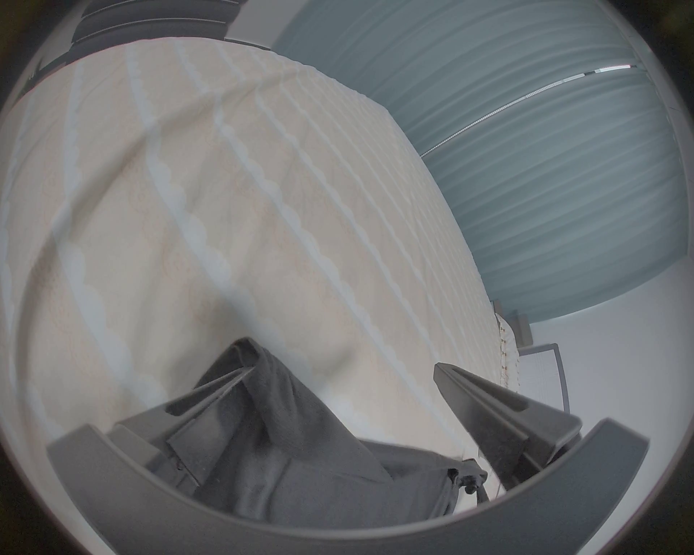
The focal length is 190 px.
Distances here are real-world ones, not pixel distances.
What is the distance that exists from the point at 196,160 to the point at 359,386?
227 mm

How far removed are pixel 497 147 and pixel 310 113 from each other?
1.215 metres

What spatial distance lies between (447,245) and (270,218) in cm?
53.6

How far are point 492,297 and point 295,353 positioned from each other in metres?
1.804

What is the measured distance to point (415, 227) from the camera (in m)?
0.359

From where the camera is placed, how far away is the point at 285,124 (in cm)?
18.4

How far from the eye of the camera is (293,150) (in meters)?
0.180

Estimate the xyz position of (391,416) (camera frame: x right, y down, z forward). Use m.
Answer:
(0.046, 0.142, 0.160)

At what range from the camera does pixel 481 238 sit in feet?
3.713

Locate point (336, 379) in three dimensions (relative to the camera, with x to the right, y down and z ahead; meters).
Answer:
(-0.008, 0.080, 0.134)

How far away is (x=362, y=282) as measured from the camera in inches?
7.45

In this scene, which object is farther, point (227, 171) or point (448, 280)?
point (448, 280)

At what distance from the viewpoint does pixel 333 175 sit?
0.708 ft

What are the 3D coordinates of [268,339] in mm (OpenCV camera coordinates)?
(-49, 40, 110)

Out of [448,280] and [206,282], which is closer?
[206,282]

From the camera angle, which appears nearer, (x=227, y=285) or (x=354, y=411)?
(x=227, y=285)

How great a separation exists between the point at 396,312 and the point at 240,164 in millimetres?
222

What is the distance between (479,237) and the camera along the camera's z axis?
113.7 cm

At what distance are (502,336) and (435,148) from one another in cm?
128.9

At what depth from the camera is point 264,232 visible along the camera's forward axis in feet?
0.430

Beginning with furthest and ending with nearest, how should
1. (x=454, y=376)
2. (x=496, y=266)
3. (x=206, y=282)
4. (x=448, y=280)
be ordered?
(x=496, y=266) → (x=448, y=280) → (x=206, y=282) → (x=454, y=376)

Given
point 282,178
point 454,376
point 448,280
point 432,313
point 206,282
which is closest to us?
point 454,376

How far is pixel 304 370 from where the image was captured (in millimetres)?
120
